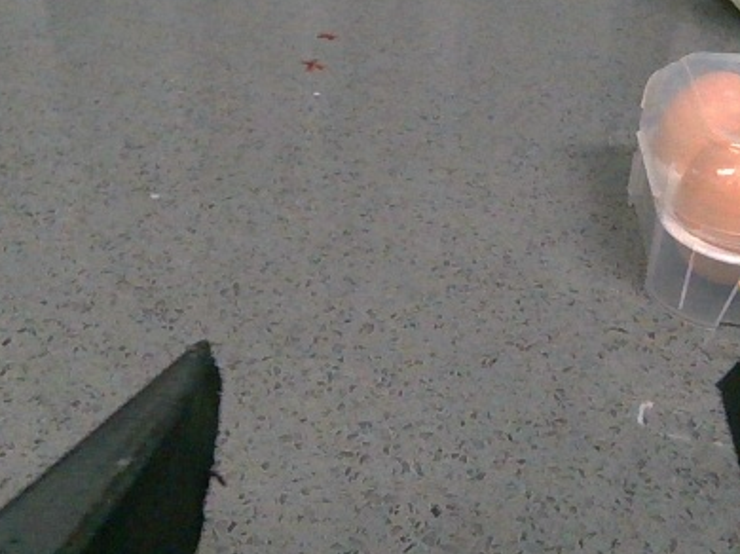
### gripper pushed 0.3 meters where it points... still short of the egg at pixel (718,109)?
No.

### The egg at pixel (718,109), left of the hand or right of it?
Right.

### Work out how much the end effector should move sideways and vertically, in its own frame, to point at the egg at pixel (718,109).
Right by 0.107 meters, then down by 0.037 meters.

